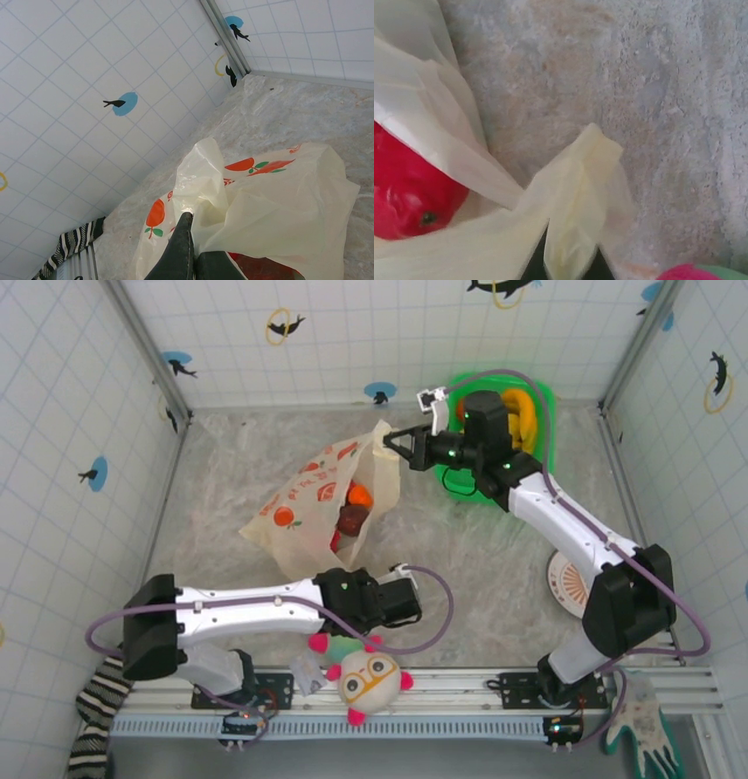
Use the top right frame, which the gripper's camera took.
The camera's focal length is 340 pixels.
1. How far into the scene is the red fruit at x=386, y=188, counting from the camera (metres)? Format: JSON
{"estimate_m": 0.210}
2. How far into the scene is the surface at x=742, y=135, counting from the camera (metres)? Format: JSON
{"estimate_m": 0.175}
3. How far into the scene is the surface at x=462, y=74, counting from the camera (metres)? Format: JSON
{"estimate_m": 0.279}
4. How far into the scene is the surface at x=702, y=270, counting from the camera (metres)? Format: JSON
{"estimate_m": 0.152}
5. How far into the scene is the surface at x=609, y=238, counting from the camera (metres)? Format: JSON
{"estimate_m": 0.226}
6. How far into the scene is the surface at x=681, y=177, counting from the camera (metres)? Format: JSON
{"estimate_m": 0.195}
